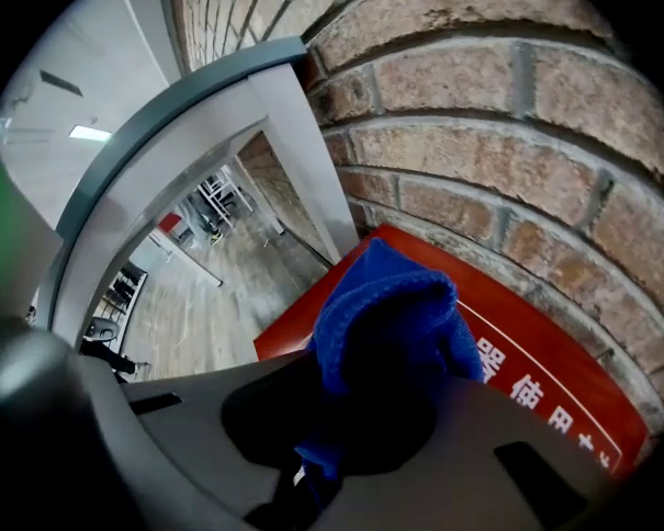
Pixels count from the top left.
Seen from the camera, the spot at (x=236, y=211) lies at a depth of 2.735 m.
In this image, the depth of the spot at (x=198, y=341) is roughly 1.033 m.
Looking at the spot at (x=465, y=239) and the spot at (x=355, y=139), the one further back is the spot at (x=355, y=139).
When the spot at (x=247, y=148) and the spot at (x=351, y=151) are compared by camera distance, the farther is the spot at (x=247, y=148).
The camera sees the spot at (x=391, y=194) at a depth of 0.200 m.
